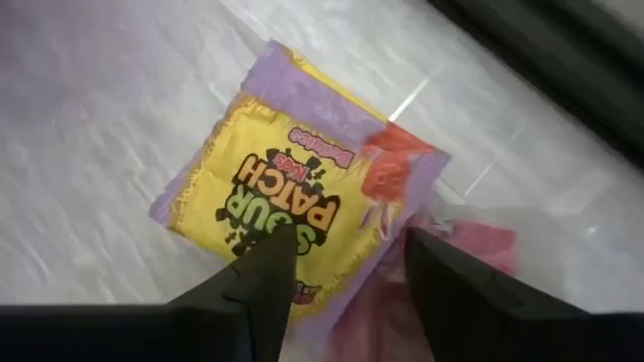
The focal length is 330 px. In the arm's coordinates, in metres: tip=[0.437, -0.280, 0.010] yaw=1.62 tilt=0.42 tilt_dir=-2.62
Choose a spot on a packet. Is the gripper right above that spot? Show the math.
Packet: at (303, 162)
Going straight down, the gripper lands at: (355, 237)
Error right in the picture: about -0.016 m
Error up in the picture: about 0.025 m
Picture right, in the arm's axes = (cos(yaw), sin(yaw)) = (cos(1.62), sin(1.62)) = (-0.049, 0.999)
Picture up, in the arm's axes = (-sin(yaw), cos(yaw)) = (-0.999, -0.049)
Move = error right * picture right + error up * picture up = -0.016 * (-0.049, 0.999) + 0.025 * (-0.999, -0.049) = (-0.024, -0.017) m
Goal = tip + move = (0.437, -0.280) + (-0.024, -0.017) = (0.413, -0.297) m
Distance to move = sqrt((-0.024)^2 + (-0.017)^2) = 0.029 m
Lined up (within 0.02 m)? 0.029 >= 0.02, so no
